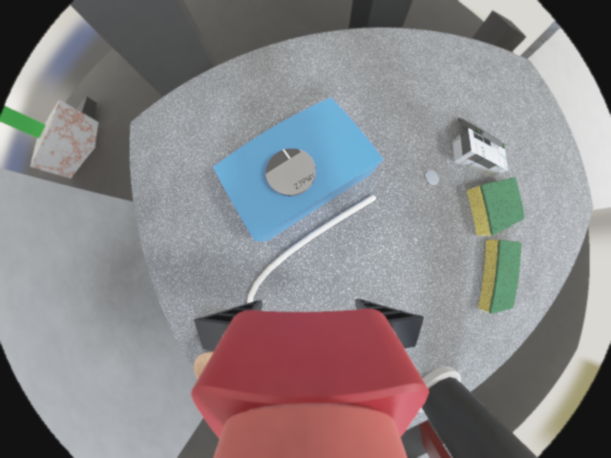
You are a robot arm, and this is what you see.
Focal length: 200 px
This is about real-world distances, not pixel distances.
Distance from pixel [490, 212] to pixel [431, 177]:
98 millimeters
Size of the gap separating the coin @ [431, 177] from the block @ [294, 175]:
81 millimeters
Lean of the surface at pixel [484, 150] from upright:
90 degrees
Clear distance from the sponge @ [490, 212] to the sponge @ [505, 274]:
13 millimeters
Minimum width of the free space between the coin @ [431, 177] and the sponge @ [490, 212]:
55 millimeters
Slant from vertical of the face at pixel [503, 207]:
90 degrees
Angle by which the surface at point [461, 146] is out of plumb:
0 degrees
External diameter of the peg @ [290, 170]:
46 millimeters
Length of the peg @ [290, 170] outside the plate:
8 millimeters
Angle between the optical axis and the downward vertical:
4 degrees
